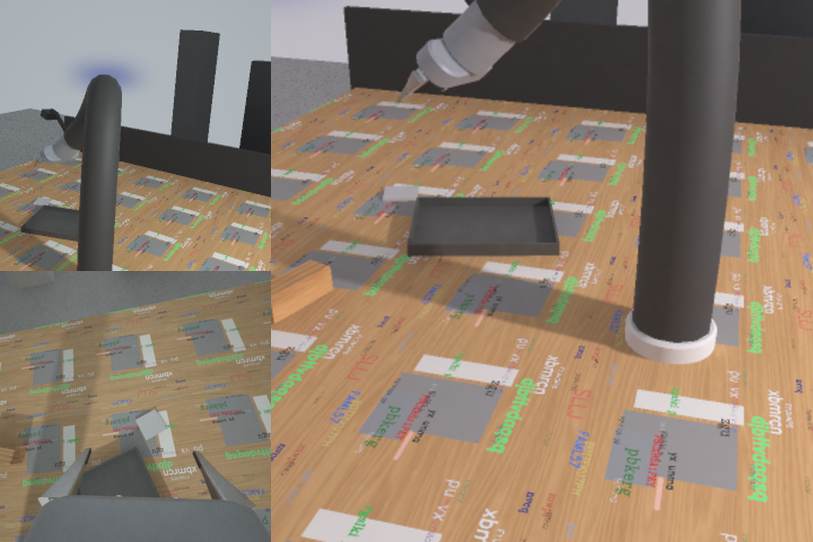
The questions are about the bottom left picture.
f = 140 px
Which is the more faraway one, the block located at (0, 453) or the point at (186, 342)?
the point at (186, 342)
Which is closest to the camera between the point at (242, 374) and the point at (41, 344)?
the point at (242, 374)
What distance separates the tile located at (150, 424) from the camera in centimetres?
about 29.8 centimetres
